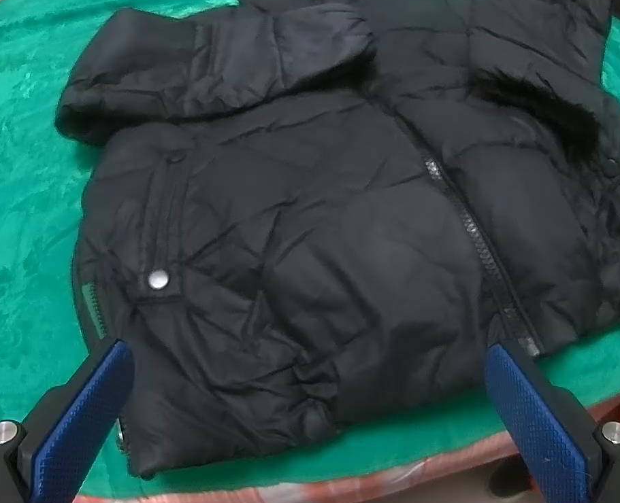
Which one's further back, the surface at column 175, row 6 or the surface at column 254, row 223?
surface at column 175, row 6

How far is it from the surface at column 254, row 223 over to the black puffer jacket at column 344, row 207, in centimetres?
5.7

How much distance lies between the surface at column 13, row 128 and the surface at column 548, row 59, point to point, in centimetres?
61.2

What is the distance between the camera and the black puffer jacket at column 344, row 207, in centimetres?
25.0

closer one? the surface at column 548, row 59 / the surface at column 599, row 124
surface at column 599, row 124

